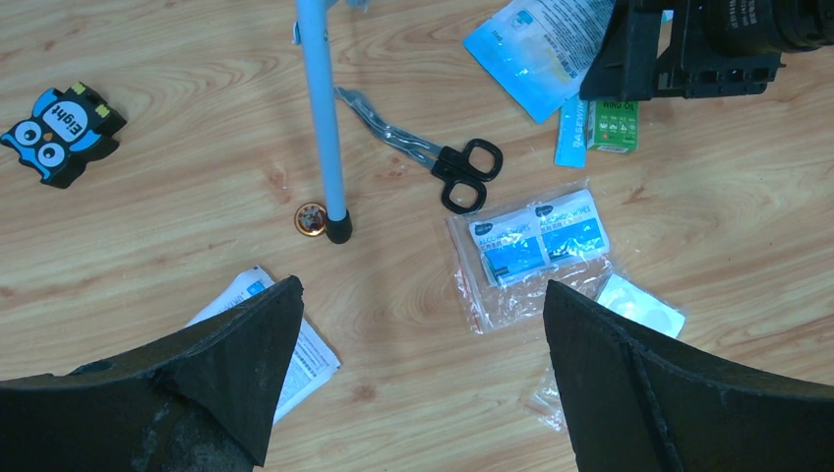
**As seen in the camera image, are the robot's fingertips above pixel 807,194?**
no

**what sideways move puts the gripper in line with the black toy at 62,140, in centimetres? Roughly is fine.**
26 cm left

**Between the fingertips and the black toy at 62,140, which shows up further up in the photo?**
the black toy at 62,140

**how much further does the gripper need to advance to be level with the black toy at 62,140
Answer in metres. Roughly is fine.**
0.16 m

